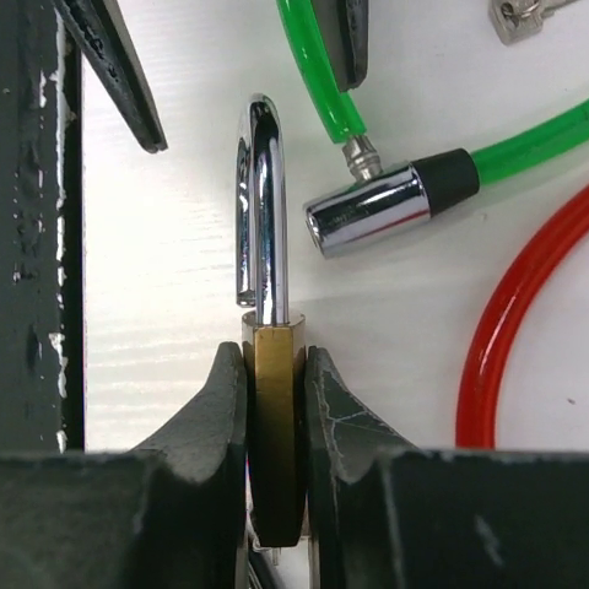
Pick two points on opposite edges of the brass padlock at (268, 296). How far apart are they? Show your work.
True span: about 10.8 cm
Edge pixels: (255, 95), (286, 545)
Span in the image = sqrt((286 - 255)^2 + (545 - 95)^2) = 451 px
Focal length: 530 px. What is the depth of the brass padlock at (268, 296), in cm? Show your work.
Distance from the camera = focal length * true span / span in the image = 530 * 10.8 / 451 = 12.7 cm
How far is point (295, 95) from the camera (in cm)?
20.6
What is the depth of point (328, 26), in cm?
12.5
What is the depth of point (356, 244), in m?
0.182
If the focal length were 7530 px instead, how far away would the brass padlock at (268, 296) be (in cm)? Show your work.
Distance from the camera = focal length * true span / span in the image = 7530 * 10.8 / 451 = 180.3 cm
